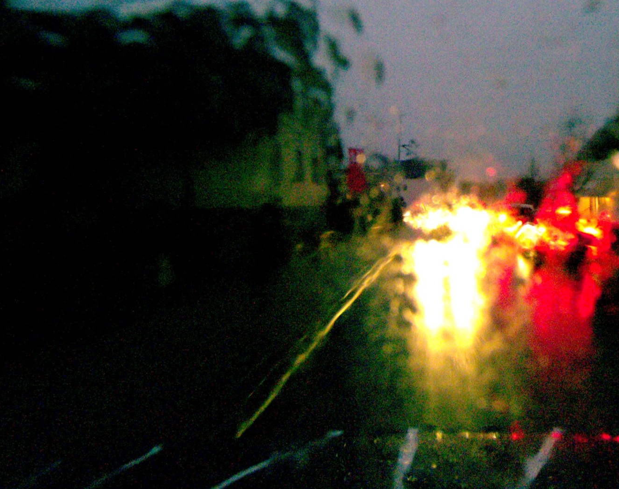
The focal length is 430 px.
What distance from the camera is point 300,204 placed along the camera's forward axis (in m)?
16.6

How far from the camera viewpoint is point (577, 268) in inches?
425

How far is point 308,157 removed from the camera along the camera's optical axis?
17.3 m

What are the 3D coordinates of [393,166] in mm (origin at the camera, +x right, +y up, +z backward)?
(13343, 12517, -67045)

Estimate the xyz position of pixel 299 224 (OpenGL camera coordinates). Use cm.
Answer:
(-31, 73, -1627)

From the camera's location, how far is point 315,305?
752cm

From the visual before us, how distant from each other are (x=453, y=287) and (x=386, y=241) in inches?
471

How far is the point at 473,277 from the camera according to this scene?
9625 millimetres

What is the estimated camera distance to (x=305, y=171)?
17048mm

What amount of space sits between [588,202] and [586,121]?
615 inches

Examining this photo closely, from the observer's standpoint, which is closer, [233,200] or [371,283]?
[371,283]

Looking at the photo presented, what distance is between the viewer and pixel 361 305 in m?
7.57

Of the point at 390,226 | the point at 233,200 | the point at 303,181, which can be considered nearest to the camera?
the point at 233,200

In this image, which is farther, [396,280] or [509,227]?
[509,227]

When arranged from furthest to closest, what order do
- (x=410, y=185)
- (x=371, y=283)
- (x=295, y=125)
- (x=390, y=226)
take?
1. (x=410, y=185)
2. (x=390, y=226)
3. (x=295, y=125)
4. (x=371, y=283)

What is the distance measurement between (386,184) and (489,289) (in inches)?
2329

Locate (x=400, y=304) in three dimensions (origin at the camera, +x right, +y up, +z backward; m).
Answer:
(1.60, -1.09, -7.53)

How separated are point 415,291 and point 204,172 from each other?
7.51 m

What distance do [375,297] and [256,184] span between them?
6.07 m

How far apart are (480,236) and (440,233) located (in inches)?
86.5

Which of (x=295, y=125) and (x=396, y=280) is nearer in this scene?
(x=396, y=280)

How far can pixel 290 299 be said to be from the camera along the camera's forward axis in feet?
26.5

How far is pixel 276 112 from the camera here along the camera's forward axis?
1275cm
